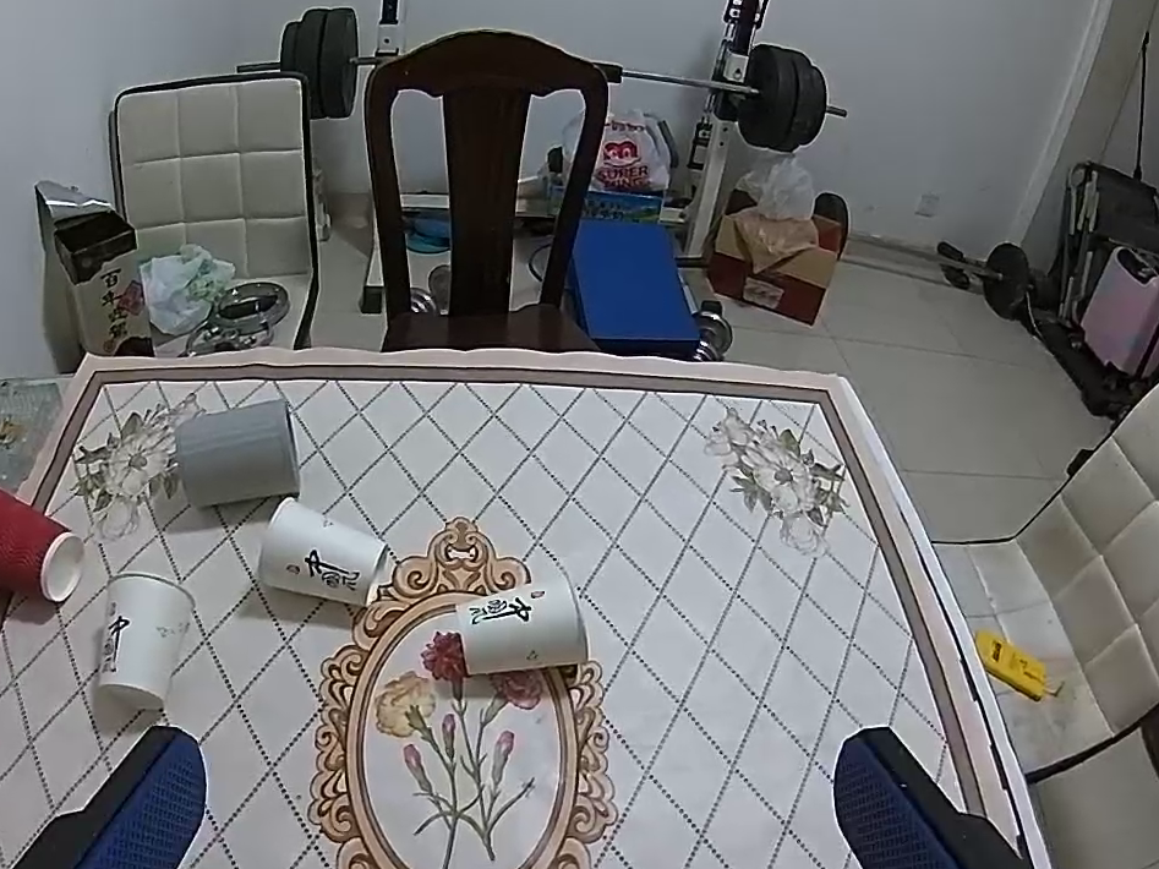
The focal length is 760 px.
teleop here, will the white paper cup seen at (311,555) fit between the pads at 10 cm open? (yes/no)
Yes
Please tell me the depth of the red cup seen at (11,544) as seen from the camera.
52.8 cm
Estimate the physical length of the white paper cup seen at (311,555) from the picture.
9.7 cm
